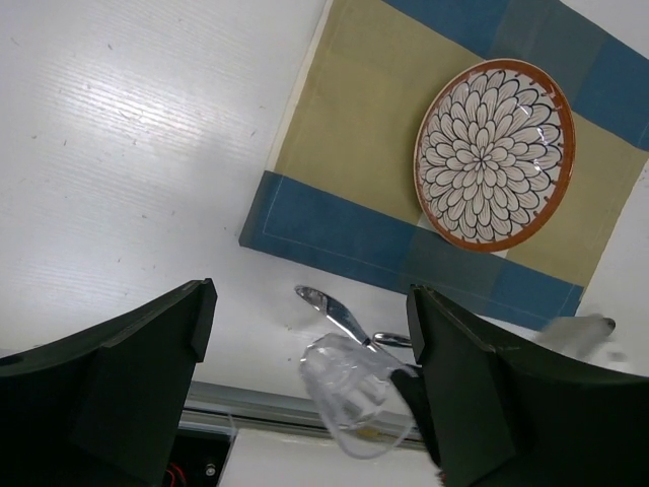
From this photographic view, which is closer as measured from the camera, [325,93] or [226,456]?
[325,93]

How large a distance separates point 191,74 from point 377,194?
21.9 centimetres

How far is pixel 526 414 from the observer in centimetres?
6.7

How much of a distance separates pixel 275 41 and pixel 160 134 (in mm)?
139

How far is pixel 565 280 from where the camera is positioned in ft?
1.773

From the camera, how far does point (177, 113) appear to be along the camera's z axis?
367mm

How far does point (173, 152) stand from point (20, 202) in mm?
139

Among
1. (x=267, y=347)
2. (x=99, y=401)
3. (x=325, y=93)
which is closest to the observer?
(x=99, y=401)

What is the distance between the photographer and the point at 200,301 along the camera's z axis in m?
0.143

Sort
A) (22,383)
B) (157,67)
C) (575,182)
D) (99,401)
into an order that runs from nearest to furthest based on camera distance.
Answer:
(22,383) → (99,401) → (157,67) → (575,182)

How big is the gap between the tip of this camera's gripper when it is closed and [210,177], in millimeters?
274

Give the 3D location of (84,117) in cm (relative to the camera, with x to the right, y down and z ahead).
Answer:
(-21.1, -11.5, 34.7)

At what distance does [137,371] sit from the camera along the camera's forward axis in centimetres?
9.6

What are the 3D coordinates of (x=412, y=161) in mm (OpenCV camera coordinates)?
(97, -94, 439)

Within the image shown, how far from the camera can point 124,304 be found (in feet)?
1.294

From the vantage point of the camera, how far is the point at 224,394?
447 millimetres

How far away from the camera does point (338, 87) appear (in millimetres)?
398

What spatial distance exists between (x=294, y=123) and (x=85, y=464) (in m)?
0.358

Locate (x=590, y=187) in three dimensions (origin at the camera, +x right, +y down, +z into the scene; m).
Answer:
(0.347, -0.078, 0.514)

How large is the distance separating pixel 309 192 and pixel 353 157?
5.9 centimetres

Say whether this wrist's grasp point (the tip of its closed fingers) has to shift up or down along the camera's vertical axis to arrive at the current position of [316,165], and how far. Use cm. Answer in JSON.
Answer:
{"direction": "up", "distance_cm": 10.0}

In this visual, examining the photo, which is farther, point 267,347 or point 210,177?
point 267,347

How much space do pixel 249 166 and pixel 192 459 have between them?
13.03 inches

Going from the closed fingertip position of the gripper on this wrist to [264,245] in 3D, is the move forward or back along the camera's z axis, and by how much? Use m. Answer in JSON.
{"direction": "forward", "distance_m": 0.265}

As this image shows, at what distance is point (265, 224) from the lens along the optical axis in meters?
0.411

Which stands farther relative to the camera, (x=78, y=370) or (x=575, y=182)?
(x=575, y=182)

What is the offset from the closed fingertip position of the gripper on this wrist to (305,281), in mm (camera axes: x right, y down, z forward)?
(-15, 21, 291)
